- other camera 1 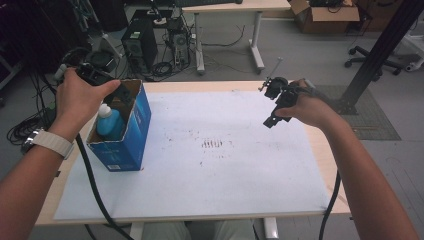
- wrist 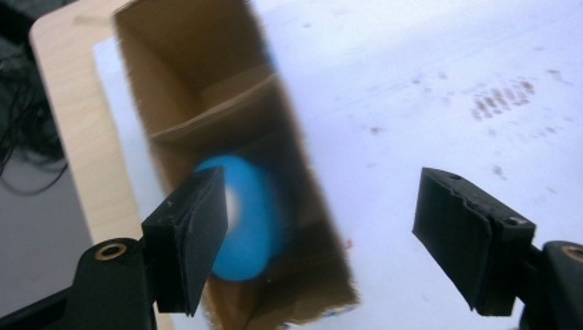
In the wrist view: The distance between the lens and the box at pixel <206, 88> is 36.9 cm.
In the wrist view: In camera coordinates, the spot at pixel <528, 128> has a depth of 33.4 cm.
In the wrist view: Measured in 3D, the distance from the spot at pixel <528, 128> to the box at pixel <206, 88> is 37.8 cm.
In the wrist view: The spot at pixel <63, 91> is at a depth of 41.5 cm.
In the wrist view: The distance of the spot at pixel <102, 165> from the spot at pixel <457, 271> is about 43.9 cm.
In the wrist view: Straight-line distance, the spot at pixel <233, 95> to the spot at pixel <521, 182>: 34.7 cm.
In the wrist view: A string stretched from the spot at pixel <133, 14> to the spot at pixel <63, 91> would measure 28.4 cm.
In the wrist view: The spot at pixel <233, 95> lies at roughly 36.7 cm from the camera.
